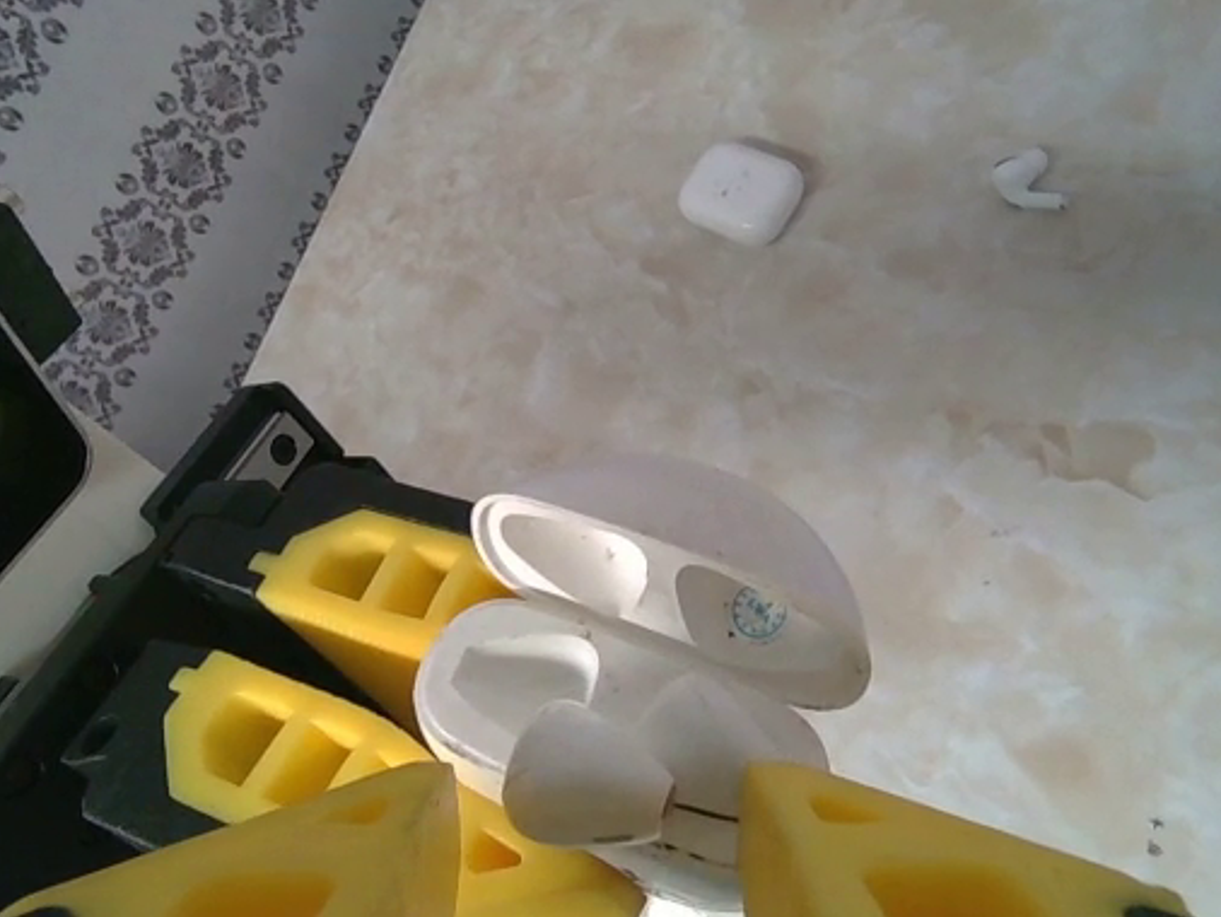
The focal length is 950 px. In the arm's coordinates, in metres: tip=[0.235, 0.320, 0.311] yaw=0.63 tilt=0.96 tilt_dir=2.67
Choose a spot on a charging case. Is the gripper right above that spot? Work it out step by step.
Charging case: at (486, 693)
Spot straight below the gripper: (619, 808)
Gap right in the image ~ -0.019 m
Gap up in the image ~ 0.013 m
Image right, in the arm's axes = (cos(yaw), sin(yaw)) = (cos(0.63), sin(0.63)) = (0.808, 0.589)
Image up, in the arm's axes = (-sin(yaw), cos(yaw)) = (-0.589, 0.808)
Move = gap right * image right + gap up * image up = -0.019 * (0.808, 0.589) + 0.013 * (-0.589, 0.808) = (-0.023, -0.001) m
New position = tip + move = (0.235, 0.320) + (-0.023, -0.001) = (0.212, 0.319) m
Distance to move = sqrt((-0.023)**2 + (-0.001)**2) = 0.023 m
Lined up (within 0.02 m)? 0.023 >= 0.02, so no
